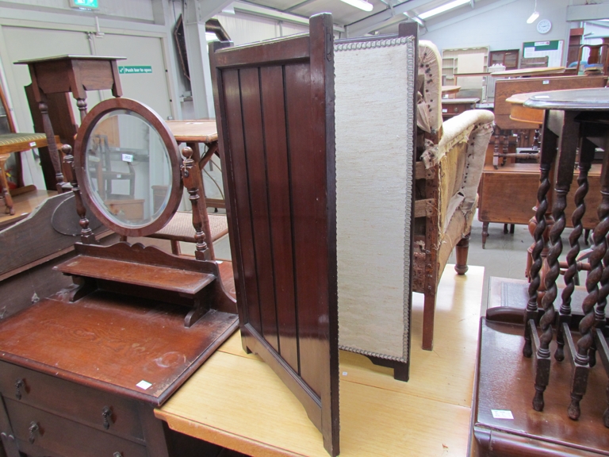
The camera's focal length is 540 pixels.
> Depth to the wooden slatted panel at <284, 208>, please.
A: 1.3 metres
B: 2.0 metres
A
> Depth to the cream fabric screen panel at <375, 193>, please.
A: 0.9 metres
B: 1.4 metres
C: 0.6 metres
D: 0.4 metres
B
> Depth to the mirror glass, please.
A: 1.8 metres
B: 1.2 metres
A
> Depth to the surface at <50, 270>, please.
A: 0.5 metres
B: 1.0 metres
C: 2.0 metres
C
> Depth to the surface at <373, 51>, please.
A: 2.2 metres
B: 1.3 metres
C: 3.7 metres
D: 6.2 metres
B
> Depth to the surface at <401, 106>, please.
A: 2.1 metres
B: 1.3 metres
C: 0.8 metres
B
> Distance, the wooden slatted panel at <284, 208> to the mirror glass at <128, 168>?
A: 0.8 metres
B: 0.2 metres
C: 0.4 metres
A
